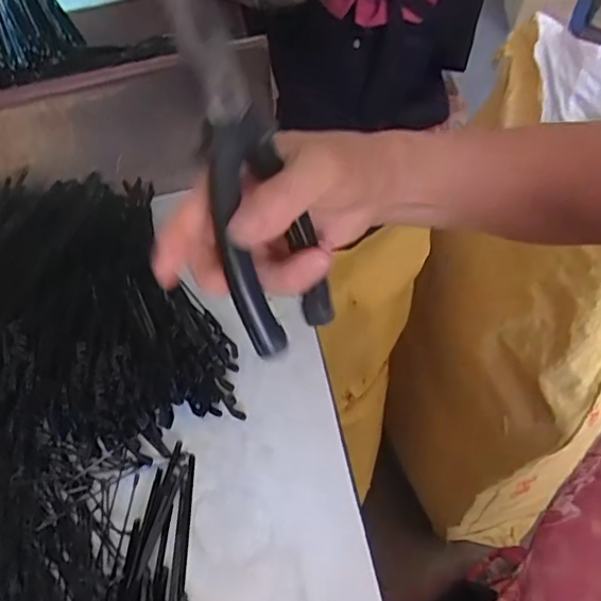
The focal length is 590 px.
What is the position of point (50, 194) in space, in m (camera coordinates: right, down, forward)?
(-0.215, -0.090, 0.499)

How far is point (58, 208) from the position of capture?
49.2 cm

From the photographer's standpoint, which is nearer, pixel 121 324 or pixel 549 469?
pixel 121 324

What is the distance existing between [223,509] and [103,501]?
7.8 centimetres

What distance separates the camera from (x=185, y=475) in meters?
0.376

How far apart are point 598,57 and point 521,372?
0.367m

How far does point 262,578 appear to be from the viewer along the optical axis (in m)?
0.335

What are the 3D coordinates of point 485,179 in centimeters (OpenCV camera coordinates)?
(9.6, -6.2, 33.6)

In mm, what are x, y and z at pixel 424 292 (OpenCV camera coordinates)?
(144, -7, 732)

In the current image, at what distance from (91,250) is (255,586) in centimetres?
29.9

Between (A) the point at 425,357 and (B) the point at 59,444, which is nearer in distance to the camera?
(B) the point at 59,444

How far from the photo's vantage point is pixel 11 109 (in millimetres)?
461

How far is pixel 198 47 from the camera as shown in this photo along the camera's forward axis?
25.2 cm

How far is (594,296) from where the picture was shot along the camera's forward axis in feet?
1.863

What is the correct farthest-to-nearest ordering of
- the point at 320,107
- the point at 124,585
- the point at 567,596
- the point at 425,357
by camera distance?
1. the point at 320,107
2. the point at 425,357
3. the point at 124,585
4. the point at 567,596

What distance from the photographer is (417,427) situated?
89.0 centimetres

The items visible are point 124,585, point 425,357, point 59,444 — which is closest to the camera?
point 124,585

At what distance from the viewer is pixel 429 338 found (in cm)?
79.1

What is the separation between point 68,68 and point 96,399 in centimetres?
46.8

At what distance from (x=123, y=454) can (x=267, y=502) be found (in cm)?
10.2

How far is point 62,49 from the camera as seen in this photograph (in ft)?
2.289

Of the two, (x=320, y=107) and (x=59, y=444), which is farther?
(x=320, y=107)

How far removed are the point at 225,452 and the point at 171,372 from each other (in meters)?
0.067
